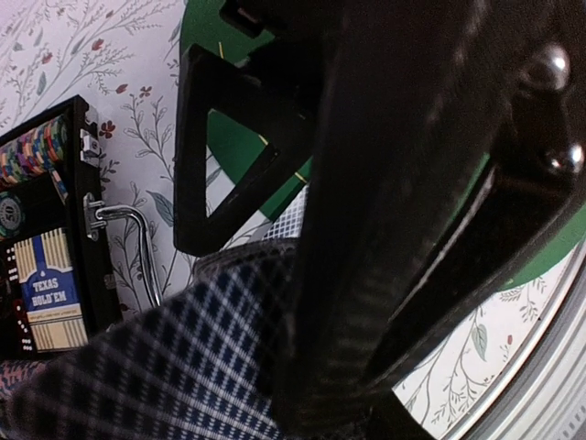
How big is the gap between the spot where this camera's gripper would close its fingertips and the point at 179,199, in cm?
7.2

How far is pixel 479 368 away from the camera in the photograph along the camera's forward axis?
199 millimetres

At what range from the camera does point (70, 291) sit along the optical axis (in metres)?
0.183

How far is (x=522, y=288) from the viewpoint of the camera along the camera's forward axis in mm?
206

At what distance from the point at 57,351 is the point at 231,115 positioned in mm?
223

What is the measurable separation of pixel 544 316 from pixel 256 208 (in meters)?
0.265

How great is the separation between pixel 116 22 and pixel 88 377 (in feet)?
1.112

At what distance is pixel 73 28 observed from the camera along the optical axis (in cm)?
24.3

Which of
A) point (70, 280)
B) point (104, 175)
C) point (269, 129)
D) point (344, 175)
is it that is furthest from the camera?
point (104, 175)

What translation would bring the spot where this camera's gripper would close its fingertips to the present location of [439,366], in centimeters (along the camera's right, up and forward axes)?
(11.3, -6.3, 10.7)

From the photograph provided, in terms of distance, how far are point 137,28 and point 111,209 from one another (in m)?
0.181

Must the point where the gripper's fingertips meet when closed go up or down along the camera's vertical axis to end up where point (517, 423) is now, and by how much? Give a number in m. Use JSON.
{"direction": "down", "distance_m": 0.139}

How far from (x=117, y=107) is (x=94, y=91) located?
38 millimetres

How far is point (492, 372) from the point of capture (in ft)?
0.649

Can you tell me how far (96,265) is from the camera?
19.1cm

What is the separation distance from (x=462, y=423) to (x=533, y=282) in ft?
0.436

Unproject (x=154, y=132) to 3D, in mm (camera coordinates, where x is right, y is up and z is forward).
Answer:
(-107, 65, 224)

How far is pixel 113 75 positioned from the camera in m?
0.232

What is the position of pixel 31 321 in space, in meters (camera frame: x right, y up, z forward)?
(-0.207, -0.085, 0.180)

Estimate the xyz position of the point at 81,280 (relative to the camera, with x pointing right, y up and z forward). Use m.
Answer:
(-0.142, -0.044, 0.176)

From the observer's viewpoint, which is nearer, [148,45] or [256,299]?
[256,299]

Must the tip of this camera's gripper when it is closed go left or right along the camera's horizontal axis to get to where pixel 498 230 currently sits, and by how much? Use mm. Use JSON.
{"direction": "right", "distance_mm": 36}

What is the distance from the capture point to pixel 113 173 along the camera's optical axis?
0.725ft

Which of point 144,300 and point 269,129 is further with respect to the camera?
point 144,300

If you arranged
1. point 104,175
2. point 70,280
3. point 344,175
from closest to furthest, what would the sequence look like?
point 344,175
point 70,280
point 104,175

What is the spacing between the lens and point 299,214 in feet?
0.669
